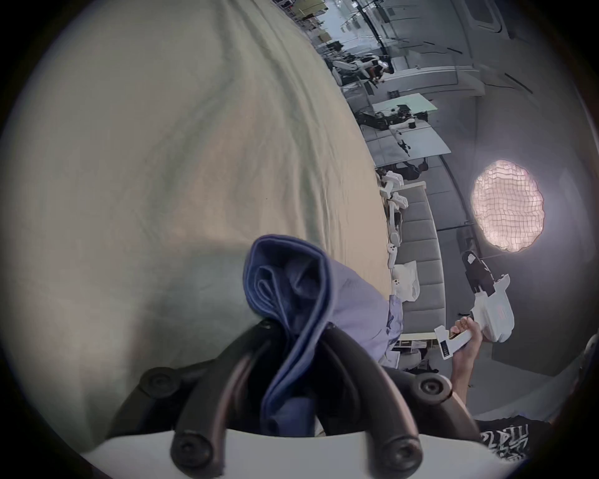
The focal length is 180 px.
What's the range from the camera to the spot at pixel (x=397, y=161)?
a) 798 centimeters
b) 444 centimeters
c) 247 centimeters
-> c) 247 centimeters
What's the range from the camera to the spot at pixel (x=374, y=114)?
a) 102 centimeters
b) 213 centimeters
c) 49 centimeters
d) 23 centimeters
-> b) 213 centimeters
What's the range from the camera to the spot at pixel (x=434, y=130)?
a) 116 centimeters
b) 231 centimeters
-> b) 231 centimeters
What's the range from the camera to the spot at pixel (x=439, y=316)?
a) 39 centimeters
b) 57 centimeters
c) 121 centimeters
d) 83 centimeters
-> d) 83 centimeters
What's the range from the camera to the spot at pixel (x=394, y=208)?
a) 100 centimeters
b) 208 centimeters
c) 144 centimeters
d) 70 centimeters
-> a) 100 centimeters
What's the range from the camera to the spot at pixel (x=421, y=133)?
a) 374 centimeters
b) 578 centimeters
c) 242 centimeters
-> c) 242 centimeters
